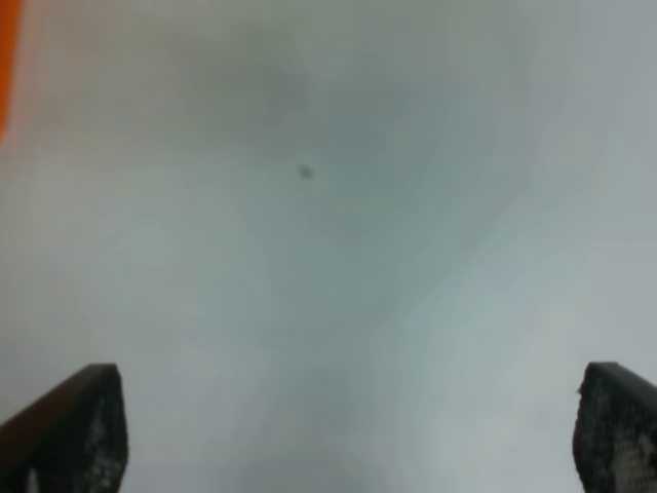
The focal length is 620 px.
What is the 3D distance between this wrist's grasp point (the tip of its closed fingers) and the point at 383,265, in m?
0.229

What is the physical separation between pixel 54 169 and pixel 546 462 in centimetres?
32.0

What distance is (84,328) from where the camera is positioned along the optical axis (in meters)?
0.355

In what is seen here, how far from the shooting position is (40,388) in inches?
14.22

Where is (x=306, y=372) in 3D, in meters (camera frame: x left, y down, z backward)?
(0.014, 0.071, -0.356)

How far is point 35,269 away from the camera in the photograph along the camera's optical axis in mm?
351

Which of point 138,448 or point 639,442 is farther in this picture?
point 138,448

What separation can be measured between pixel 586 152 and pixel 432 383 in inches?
5.95

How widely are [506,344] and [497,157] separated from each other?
0.104 metres

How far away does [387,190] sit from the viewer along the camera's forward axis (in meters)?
0.340

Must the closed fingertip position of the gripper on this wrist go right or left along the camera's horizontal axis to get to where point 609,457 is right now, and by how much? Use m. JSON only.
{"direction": "right", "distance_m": 0.045}

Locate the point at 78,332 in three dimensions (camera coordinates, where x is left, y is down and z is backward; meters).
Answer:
(0.142, 0.048, -0.356)

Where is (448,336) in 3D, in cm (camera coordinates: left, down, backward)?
(-6.6, 5.0, -35.2)

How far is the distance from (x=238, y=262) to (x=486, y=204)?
13.9cm

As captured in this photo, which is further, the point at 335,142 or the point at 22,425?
the point at 335,142

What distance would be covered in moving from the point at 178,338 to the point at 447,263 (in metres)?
0.157

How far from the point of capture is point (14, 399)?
1.189 ft

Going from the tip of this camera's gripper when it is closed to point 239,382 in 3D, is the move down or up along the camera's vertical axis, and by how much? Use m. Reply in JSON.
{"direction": "down", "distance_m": 0.047}

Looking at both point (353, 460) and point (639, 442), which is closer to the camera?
point (639, 442)

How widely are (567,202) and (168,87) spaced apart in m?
0.222

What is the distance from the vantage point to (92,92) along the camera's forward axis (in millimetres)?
336

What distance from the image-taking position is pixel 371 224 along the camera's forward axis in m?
0.343

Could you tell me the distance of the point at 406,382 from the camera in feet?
1.169

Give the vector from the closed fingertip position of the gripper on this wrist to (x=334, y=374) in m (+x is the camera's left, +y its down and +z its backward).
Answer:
(0.001, 0.042, -0.236)

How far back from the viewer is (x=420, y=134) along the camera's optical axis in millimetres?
336
